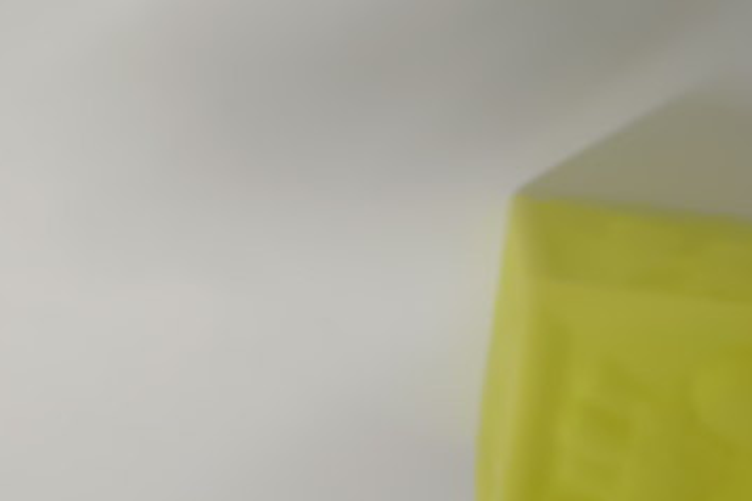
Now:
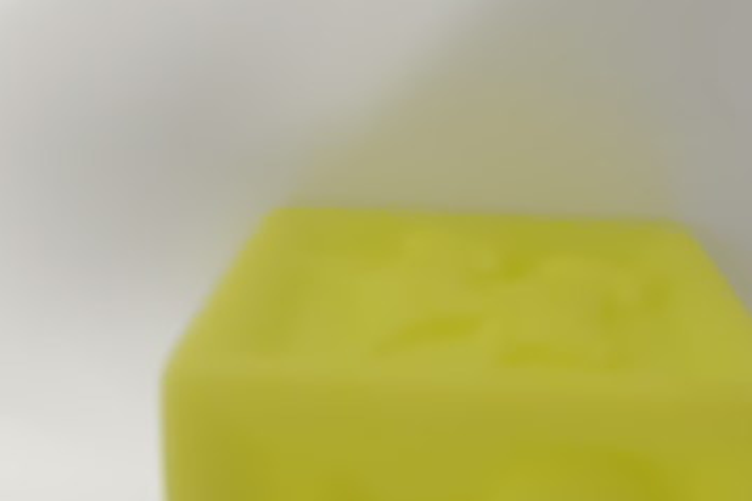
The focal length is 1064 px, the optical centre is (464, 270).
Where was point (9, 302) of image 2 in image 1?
[325, 246]
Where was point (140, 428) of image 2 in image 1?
[400, 341]
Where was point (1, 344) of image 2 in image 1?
[315, 275]
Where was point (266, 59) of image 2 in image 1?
[524, 94]
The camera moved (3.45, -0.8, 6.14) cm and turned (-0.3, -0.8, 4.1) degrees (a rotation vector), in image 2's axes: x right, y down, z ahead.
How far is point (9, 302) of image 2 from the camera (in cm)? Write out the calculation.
Same point in image 1: (325, 246)
Lens distortion: small
Without the rotation = (325, 246) rotated by (0.3, 0.8, -4.1) degrees = (339, 250)
Parallax in x = 339 - 9 = 330 px
Pixels from centre = 339 - 464 = -125 px
Depth = (focal length * move right - pixels from centre * move ahead) / parallax = (1064 * 3.45 - (-125) * 6.14) / 330 = (3670.8 - (-767.5)) / 330 = 4438.3 / 330 = 13.4 cm
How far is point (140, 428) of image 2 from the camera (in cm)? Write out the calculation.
Same point in image 1: (400, 341)
Lens distortion: small
Without the rotation = (400, 341) rotated by (0.3, 0.8, -4.1) degrees = (420, 339)
Parallax in x = 420 - 140 = 280 px
Pixels from centre = 420 - 464 = -44 px
Depth = (focal length * move right - pixels from centre * move ahead) / parallax = (1064 * 3.45 - (-44) * 6.14) / 280 = (3670.8 - (-270.16)) / 280 = 3940.96 / 280 = 14.1 cm
